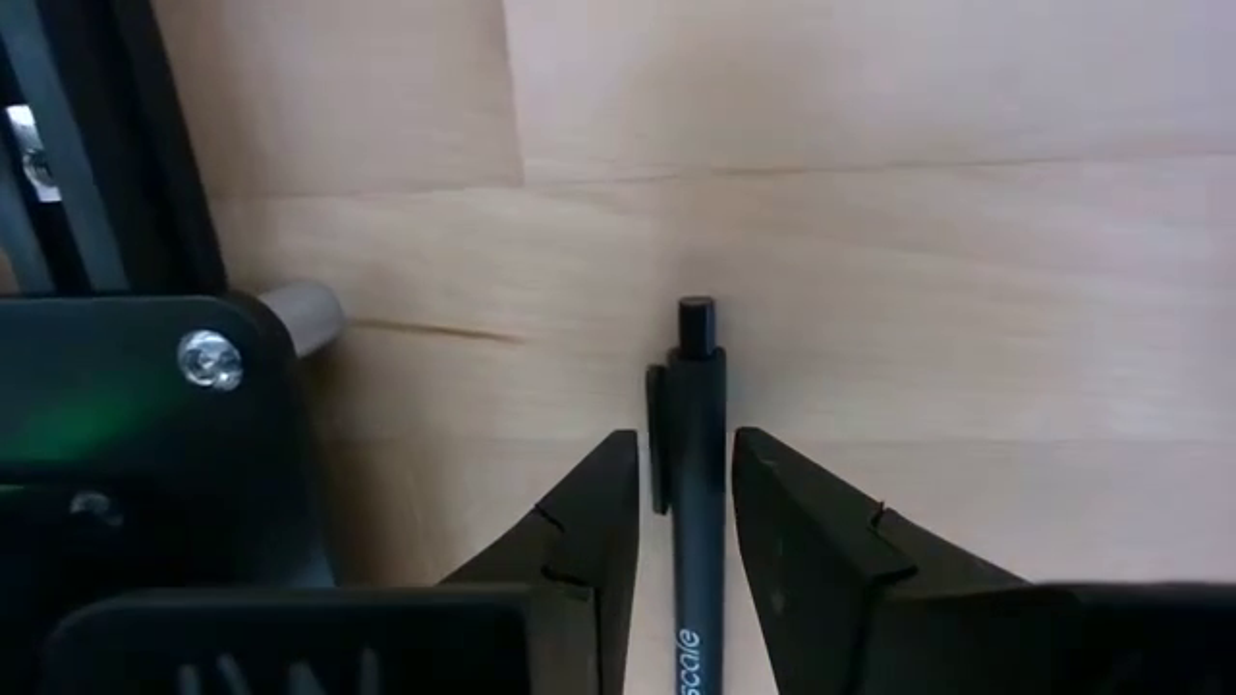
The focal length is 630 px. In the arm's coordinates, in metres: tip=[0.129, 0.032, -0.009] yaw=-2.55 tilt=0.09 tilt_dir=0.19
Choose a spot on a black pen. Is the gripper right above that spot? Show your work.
Black pen: at (684, 383)
Going straight down, the gripper lands at: (681, 459)
Gap right in the image ≈ 0.000 m
Gap up in the image ≈ 0.014 m
Image right, in the arm's axes = (cos(yaw), sin(yaw)) = (cos(-2.55), sin(-2.55)) = (-0.830, -0.558)
Image up, in the arm's axes = (-sin(yaw), cos(yaw)) = (0.558, -0.830)
Move = gap right × image right + gap up × image up = 0.000 × (-0.830, -0.558) + 0.014 × (0.558, -0.830) = (0.008, -0.012) m
Target = tip + move = (0.129, 0.032) + (0.008, -0.012) = (0.137, 0.020) m
Distance to move = √(0.008² + (-0.012)²) = 0.014 m
Lined up (within 0.02 m)? 0.014 < 0.02, so yes
